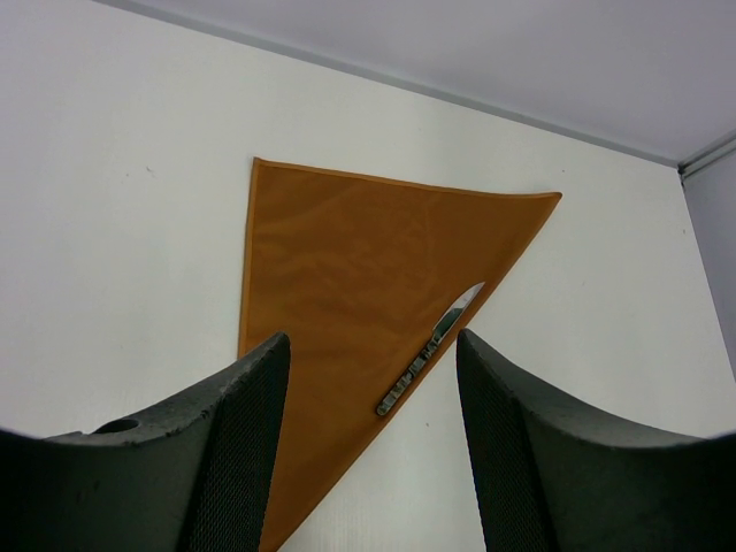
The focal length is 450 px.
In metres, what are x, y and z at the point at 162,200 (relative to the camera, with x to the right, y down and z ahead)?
(-0.240, -0.088, 0.508)

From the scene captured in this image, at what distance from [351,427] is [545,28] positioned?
59.3cm

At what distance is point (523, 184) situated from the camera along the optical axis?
0.71 m

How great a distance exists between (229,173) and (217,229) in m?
0.08

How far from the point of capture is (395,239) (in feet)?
1.96

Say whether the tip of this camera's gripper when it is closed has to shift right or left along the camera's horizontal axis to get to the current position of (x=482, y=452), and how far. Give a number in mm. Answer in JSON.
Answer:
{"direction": "right", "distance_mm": 28}

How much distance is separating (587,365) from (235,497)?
64.3cm

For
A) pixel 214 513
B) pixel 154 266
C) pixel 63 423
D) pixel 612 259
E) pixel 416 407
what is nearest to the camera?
pixel 214 513

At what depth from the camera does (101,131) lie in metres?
0.51

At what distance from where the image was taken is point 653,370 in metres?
0.68

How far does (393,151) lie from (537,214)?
243 mm

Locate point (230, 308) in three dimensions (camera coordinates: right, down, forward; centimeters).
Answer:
(-15.8, 3.4, 49.4)

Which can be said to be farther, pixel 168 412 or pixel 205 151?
pixel 205 151

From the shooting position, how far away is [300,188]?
1.882 ft

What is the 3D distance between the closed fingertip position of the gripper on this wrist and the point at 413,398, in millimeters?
404

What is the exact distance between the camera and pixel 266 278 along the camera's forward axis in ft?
1.70

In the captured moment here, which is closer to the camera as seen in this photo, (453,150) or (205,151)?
(205,151)

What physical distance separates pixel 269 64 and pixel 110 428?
0.65m

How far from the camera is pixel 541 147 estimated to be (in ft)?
2.49

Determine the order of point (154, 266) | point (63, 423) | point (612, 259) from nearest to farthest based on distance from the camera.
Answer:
point (63, 423), point (154, 266), point (612, 259)

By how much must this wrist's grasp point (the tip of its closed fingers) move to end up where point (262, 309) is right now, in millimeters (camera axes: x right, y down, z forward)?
(-123, 17, 356)

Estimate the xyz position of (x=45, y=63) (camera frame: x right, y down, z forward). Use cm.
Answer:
(-38.1, -24.8, 51.6)

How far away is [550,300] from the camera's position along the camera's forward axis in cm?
65.4

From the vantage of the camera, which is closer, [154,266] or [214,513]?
[214,513]

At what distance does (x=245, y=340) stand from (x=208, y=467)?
16.71 inches

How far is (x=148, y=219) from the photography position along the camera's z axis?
1.628 ft

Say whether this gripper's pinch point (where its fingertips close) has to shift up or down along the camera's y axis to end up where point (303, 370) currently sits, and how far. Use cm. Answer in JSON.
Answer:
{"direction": "down", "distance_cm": 8.4}
